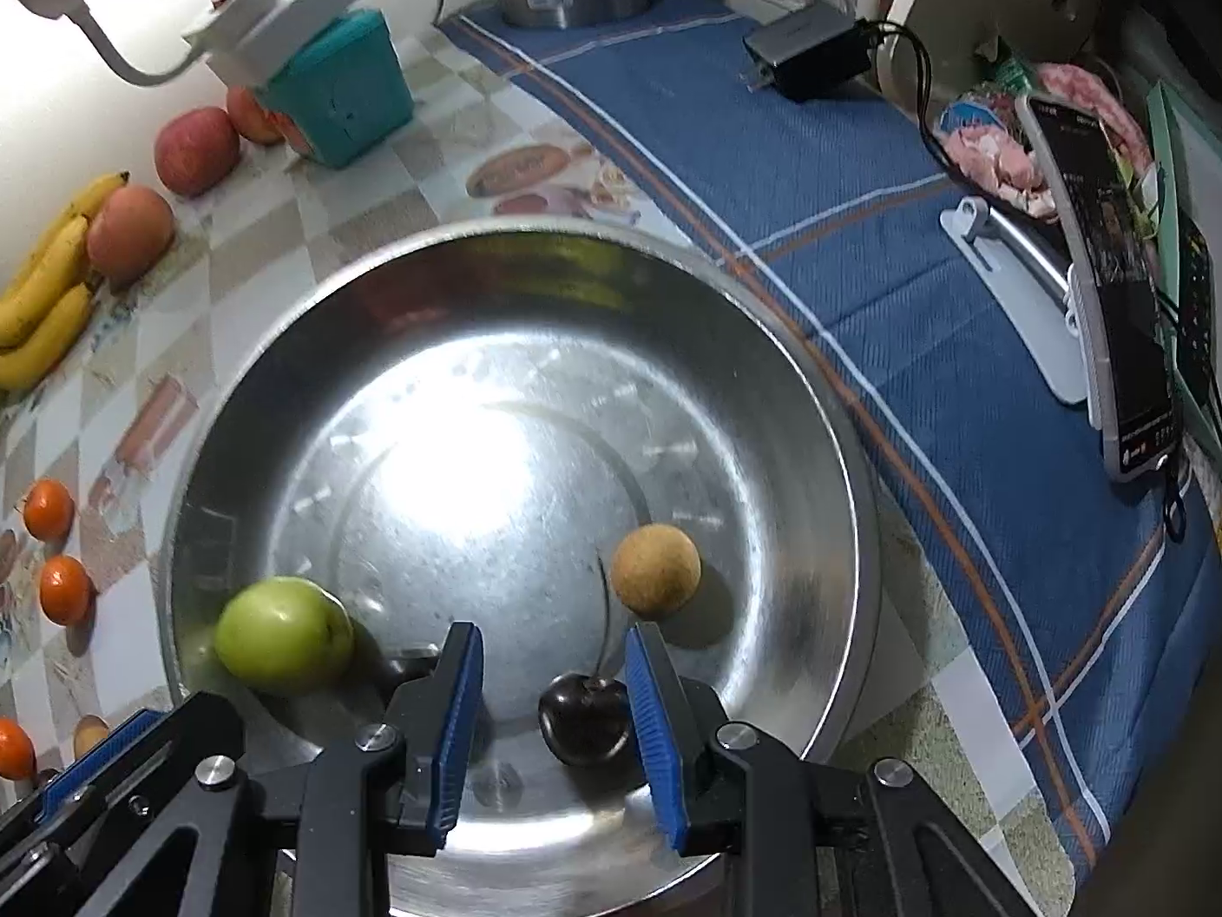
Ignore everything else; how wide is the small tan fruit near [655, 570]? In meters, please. Around 0.026 m.
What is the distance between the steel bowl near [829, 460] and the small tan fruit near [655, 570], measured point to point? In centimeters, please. Around 5.8 cm.
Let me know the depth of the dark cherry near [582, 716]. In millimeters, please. Around 133 mm.
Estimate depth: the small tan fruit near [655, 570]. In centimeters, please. Around 13.9 cm.
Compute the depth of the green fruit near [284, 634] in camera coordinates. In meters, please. Around 0.141 m.
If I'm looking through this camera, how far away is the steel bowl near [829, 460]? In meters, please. Around 0.132 m.
